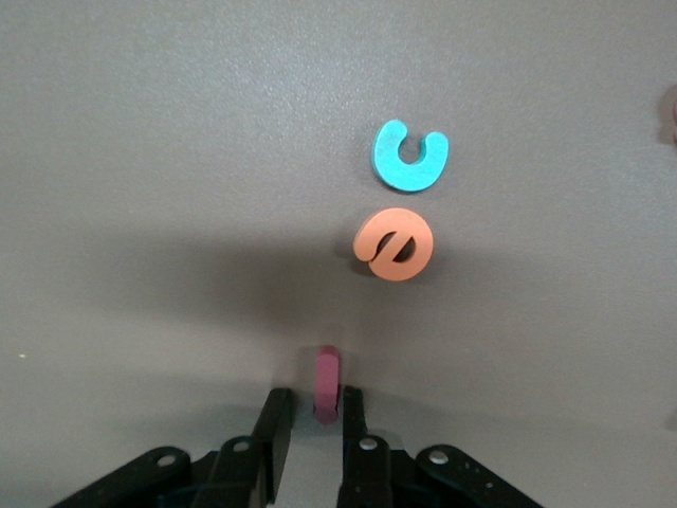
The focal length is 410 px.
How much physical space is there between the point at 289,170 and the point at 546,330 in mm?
113

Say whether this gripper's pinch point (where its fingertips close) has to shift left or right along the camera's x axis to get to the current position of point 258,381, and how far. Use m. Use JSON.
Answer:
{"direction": "left", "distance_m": 0.021}

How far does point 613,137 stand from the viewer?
0.471 ft

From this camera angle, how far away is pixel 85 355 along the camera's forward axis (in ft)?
0.483

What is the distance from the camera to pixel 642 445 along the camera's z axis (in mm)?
167

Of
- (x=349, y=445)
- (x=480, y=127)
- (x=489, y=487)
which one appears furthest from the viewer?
(x=480, y=127)

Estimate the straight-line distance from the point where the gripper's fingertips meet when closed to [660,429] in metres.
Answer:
0.141

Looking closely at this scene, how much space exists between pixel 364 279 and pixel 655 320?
11.5 centimetres

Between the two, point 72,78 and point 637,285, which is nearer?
point 72,78

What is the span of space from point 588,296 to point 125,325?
0.172 metres

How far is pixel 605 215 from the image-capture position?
0.149 meters

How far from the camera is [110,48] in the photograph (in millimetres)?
129

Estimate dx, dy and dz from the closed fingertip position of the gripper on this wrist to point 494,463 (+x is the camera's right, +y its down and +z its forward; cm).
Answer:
(7.2, 2.1, 0.1)

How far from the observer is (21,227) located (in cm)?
13.8

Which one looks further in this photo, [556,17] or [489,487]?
[556,17]

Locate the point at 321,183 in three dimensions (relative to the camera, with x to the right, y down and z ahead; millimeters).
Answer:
(-7, -26, 141)

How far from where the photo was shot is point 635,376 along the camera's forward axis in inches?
6.35

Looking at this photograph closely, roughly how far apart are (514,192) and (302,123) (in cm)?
7.8

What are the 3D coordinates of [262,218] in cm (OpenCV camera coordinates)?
(-2.7, -1.4, 14.2)

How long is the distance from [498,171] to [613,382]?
97 mm

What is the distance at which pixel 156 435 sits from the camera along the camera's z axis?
155 millimetres

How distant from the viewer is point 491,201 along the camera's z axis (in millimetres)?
145

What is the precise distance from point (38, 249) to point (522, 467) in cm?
20.0

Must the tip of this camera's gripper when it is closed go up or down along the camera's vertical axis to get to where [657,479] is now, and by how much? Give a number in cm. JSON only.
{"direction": "down", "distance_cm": 3.0}

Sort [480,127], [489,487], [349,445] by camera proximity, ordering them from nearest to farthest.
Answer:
1. [489,487]
2. [349,445]
3. [480,127]

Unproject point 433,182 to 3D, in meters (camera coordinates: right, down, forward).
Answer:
(0.032, -0.027, 0.143)
